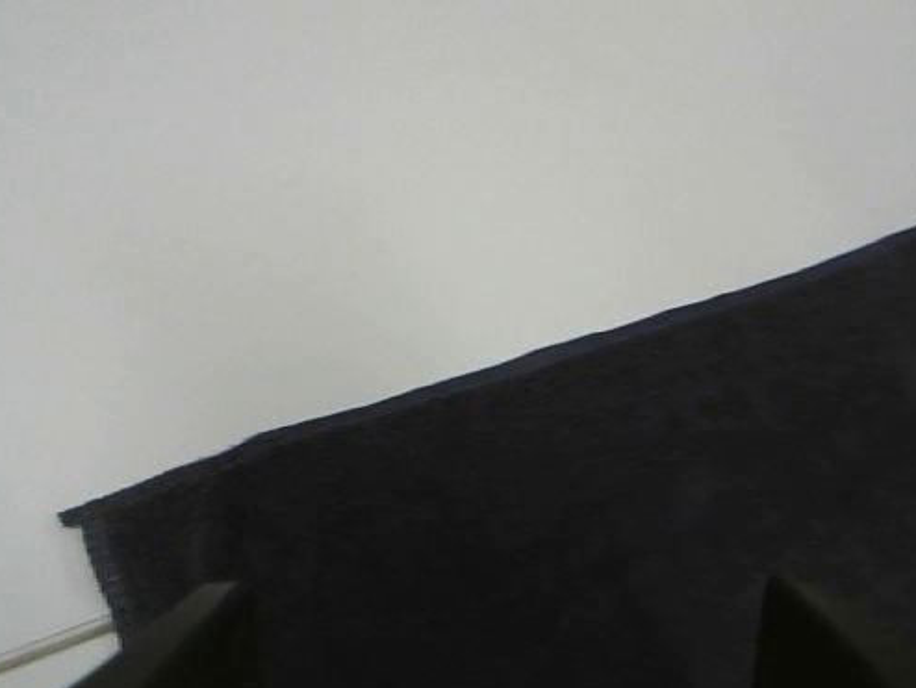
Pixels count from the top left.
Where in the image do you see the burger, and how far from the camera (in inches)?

I can't find the burger in this picture.

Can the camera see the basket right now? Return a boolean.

false

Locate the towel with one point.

(x=659, y=555)

